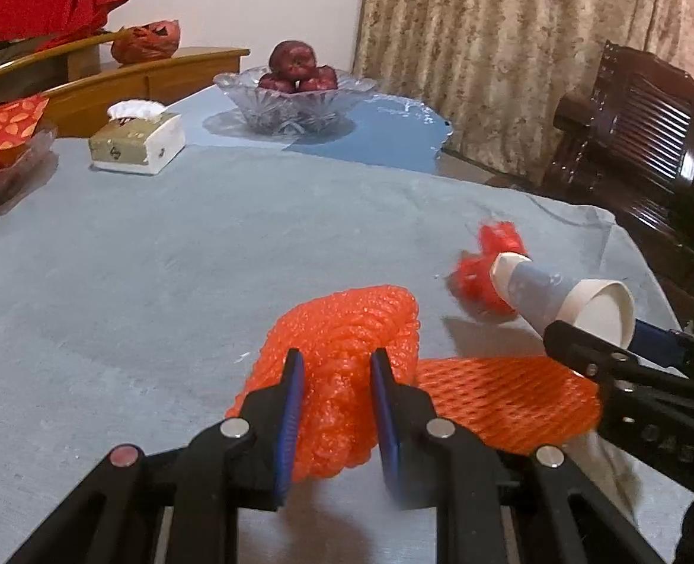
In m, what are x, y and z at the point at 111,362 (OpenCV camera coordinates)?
(-0.151, 0.053, 0.195)

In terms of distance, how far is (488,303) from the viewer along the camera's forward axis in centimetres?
27.2

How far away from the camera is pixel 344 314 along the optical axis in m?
0.148

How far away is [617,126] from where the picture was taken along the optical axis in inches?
48.54

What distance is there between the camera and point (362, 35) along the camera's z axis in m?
2.046

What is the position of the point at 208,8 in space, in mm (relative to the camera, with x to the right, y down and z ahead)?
(-620, -1242, 1223)

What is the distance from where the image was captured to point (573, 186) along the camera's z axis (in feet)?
3.457

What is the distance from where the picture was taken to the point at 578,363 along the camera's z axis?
0.132 metres

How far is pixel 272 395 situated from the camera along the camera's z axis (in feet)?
0.297

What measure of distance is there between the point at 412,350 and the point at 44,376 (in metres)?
0.229

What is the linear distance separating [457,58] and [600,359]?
2208mm

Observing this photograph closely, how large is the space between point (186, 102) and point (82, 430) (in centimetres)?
75.5

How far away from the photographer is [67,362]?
186mm

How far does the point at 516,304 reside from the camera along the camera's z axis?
0.196 m

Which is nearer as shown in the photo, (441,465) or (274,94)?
(441,465)

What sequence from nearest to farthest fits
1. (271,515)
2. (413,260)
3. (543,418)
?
1. (271,515)
2. (543,418)
3. (413,260)

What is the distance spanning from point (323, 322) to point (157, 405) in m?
0.119

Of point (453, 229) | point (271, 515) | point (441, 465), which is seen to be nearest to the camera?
point (441, 465)

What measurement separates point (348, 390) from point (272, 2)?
2.040 metres

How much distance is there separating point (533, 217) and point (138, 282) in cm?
40.5

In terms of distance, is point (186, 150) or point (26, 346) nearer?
point (26, 346)

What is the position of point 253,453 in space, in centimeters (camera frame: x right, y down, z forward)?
(-2.0, 3.7, 7.1)

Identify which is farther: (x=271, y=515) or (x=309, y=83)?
(x=309, y=83)
